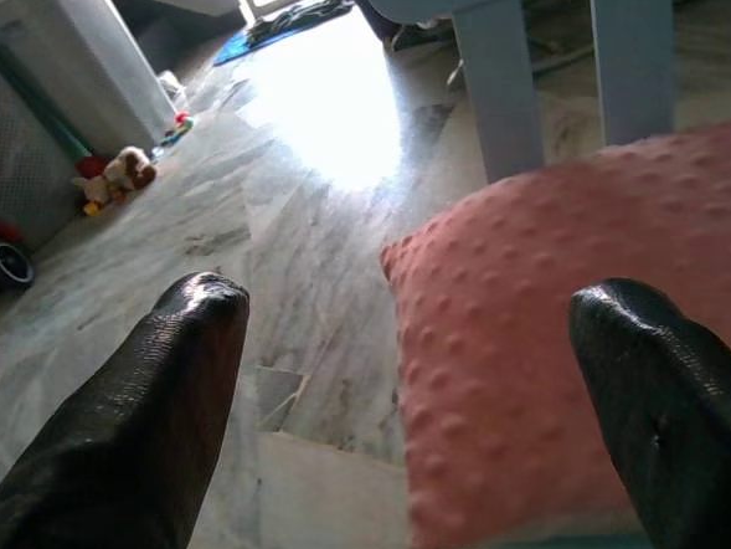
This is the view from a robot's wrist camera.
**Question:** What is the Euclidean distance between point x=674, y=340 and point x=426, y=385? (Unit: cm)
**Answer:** 19 centimetres

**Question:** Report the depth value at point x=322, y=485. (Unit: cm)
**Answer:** Somewhere near 69 centimetres.

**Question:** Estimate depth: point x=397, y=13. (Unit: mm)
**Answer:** 354 millimetres.

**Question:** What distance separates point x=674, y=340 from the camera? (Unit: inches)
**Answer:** Close to 3 inches.

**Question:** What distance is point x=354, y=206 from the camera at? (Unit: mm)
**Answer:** Roughly 1049 millimetres from the viewpoint.

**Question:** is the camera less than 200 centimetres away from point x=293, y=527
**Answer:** yes

